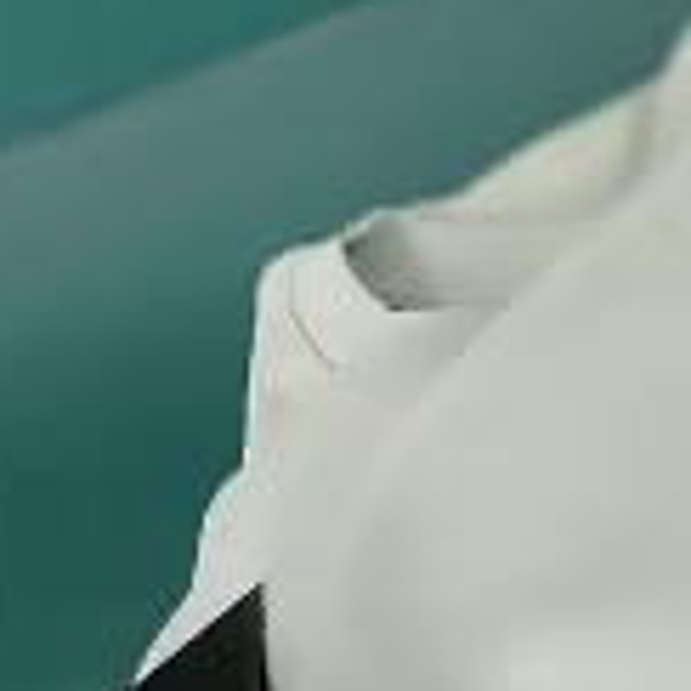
### Can you tell how far point (2, 348) is from the camera?
(A) 114.9 cm (B) 52.7 cm
B

### Can you tell how far point (70, 642) is from the camera?
(A) 46.7 cm (B) 32.2 cm
A

### Can you tell how far point (121, 444) is from the camera?
(A) 8.2 cm (B) 48.5 cm (C) 26.8 cm (D) 14.8 cm
B

### Can you tell how far point (19, 82) is from the camera?
(A) 56.2 cm (B) 102.1 cm
A

### Can you tell how far point (65, 246) is from the camera?
(A) 52.8 cm (B) 95.8 cm
A

### Can you tell how far point (104, 104) is from the camera?
(A) 54.0 cm (B) 153.0 cm (C) 90.9 cm
A

### Using depth, how far is point (365, 70) from point (65, 246)?
(A) 14.1 cm (B) 6.6 cm
A

